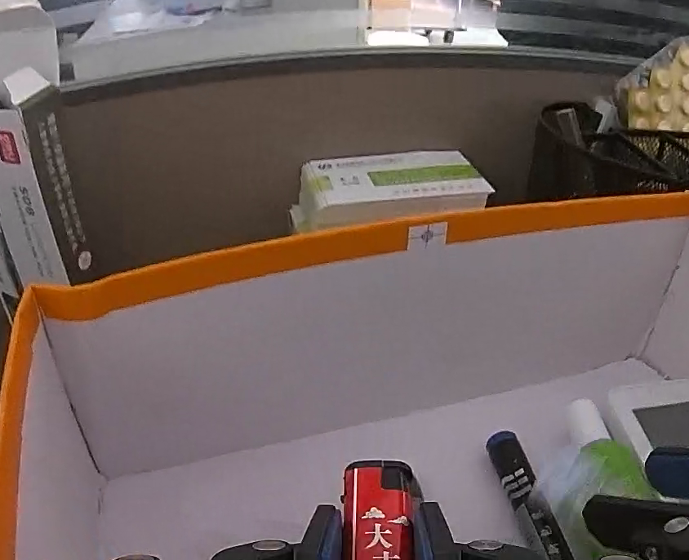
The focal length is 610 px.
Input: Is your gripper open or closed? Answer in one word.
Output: Closed
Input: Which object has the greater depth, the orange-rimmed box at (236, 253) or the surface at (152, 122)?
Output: the surface at (152, 122)
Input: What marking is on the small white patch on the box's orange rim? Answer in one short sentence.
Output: It has a crosshair with a circle around its centre.
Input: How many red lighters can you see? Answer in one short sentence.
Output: There is one red lighter.
